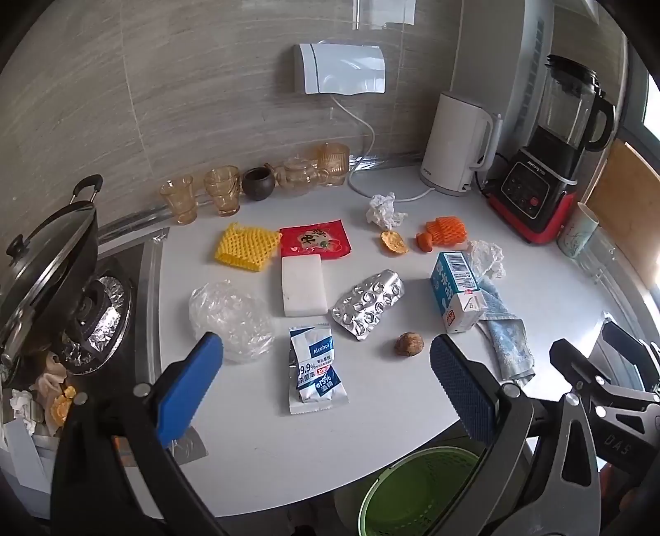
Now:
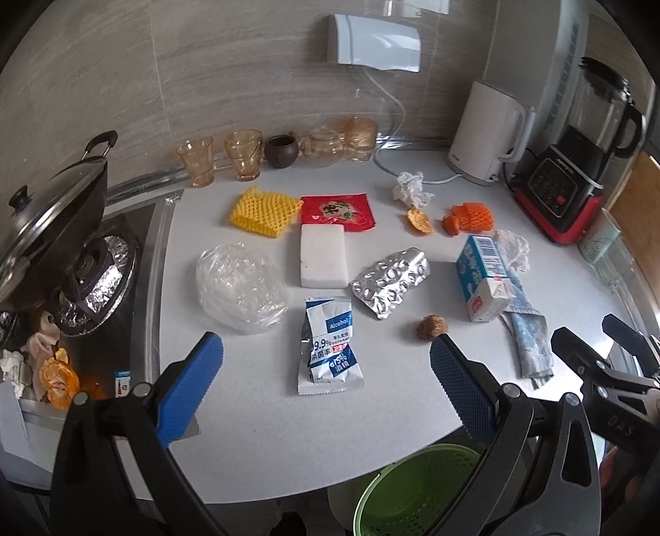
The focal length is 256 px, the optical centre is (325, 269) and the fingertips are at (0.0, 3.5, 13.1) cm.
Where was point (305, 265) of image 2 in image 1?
[287, 297]
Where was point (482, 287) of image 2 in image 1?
[454, 302]
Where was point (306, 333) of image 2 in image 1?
[293, 359]
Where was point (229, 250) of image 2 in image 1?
[217, 287]
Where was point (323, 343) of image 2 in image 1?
[308, 367]
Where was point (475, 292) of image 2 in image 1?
[449, 307]
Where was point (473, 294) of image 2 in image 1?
[447, 308]
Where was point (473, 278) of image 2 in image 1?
[446, 294]
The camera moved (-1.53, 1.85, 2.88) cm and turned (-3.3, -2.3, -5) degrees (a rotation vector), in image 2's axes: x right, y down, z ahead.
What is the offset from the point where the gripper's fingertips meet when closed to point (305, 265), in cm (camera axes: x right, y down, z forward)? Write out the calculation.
Match in image 1: (287, 297)
Lens distortion: small
Without the rotation = (287, 297) rotated by (3.3, 2.3, 5) degrees = (296, 279)
Shift in y = 279 - 265 = 14 px
Pixels from centre = 279 - 269 = 10 px
Depth = (focal length · move down - pixels from centre · move ahead) / shift = (256 · 1.85 - 10 · 2.88) / 14 = (473.6 - 28.8) / 14 = 444.8 / 14 = 31.8 cm
Right of the camera ≈ -2.6 cm
Down from the camera ≈ -0.4 cm
From the fingertips = (right, down, depth) - fingertips = (-2.6, -0.4, 31.8) - (0.0, 3.5, 13.1) = (-2.6, -3.9, 18.7) cm
Between the fingers? no
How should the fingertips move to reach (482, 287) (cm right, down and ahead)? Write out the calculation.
Match in image 1: (454, 302)
Lens distortion: too large to triangulate
Estimated depth ≈ 27.3 cm
Right of the camera ≈ 19.5 cm
Down from the camera ≈ 2.2 cm
From the fingertips = (right, down, depth) - fingertips = (19.5, 2.2, 27.3) - (0.0, 3.5, 13.1) = (19.5, -1.3, 14.2) cm
Between the fingers? no
